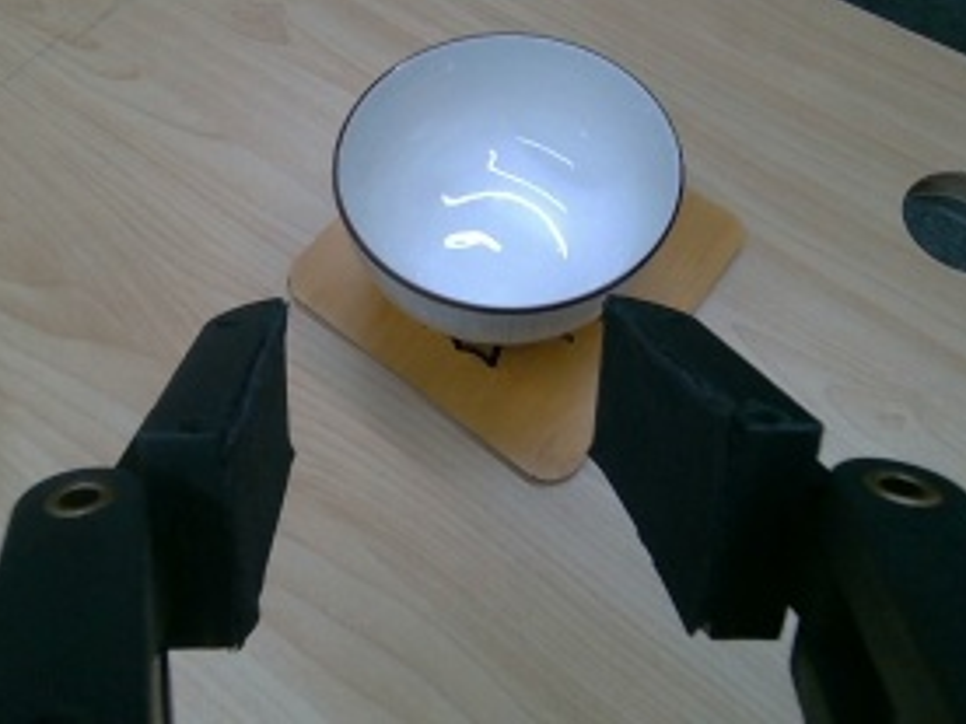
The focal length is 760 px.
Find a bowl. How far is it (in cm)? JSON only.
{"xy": [505, 155], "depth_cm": 27.4}
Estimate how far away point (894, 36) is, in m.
0.357
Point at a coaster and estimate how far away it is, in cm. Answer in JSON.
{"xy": [516, 396], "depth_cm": 29.0}
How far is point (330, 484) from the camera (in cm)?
28.5
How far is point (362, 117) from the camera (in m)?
0.274
